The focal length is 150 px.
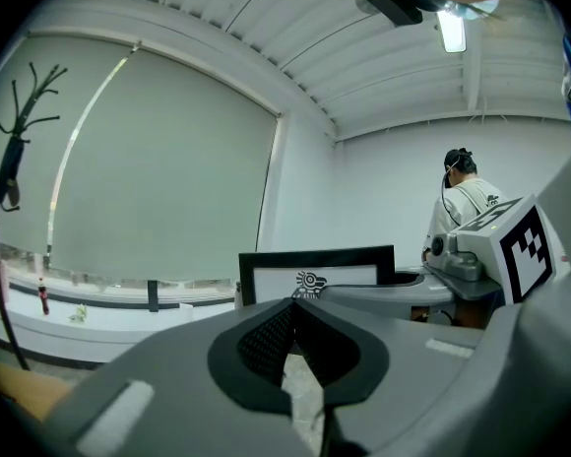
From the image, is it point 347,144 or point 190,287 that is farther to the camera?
point 347,144

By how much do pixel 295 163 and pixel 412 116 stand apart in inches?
71.69

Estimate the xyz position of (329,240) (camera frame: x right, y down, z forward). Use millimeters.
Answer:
(661, 188, 2176)

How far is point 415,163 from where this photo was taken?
1.44 m

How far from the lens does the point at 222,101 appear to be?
1.21 meters

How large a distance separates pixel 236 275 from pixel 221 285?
303 mm

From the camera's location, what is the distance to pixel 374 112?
1.64 meters

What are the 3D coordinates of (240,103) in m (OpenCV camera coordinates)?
(-0.519, -1.386, 1.338)

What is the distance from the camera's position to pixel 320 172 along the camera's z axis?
1.99 m

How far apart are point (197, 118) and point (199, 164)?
458 mm

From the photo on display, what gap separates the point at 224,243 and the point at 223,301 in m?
0.63

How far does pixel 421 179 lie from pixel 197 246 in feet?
8.54

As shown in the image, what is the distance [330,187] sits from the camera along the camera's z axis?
2174 millimetres

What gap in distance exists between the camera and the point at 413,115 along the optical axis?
1.30 metres

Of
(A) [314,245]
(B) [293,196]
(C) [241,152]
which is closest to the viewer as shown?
(C) [241,152]

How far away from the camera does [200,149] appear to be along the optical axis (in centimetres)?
114.2

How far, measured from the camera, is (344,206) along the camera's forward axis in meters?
2.11

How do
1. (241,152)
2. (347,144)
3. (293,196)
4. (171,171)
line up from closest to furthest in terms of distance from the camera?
(171,171) → (241,152) → (293,196) → (347,144)

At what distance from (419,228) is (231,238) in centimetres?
214.3

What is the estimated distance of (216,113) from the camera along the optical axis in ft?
3.88

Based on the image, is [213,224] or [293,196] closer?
[213,224]

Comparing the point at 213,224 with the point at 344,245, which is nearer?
the point at 213,224

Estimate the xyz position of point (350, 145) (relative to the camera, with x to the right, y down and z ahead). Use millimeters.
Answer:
(1056, -1367, 2098)
